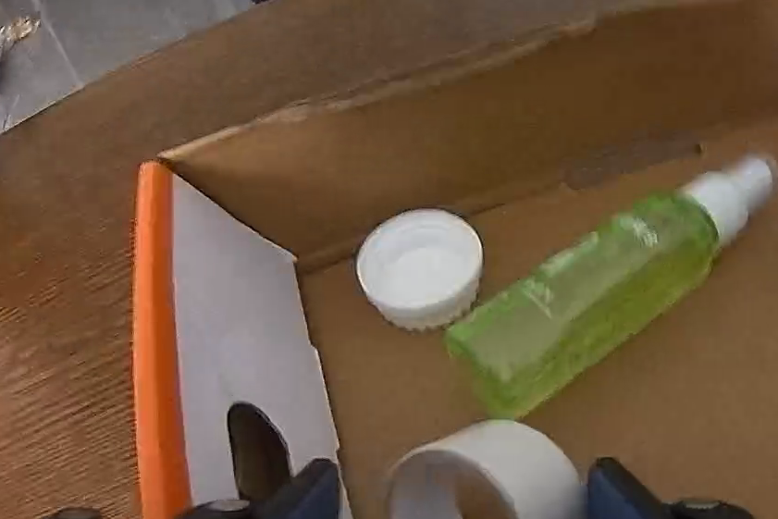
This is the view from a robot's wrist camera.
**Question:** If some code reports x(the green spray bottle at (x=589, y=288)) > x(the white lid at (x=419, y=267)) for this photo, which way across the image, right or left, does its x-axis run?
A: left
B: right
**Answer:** B

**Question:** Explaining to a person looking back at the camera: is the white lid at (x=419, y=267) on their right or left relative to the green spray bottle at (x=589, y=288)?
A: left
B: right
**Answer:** B

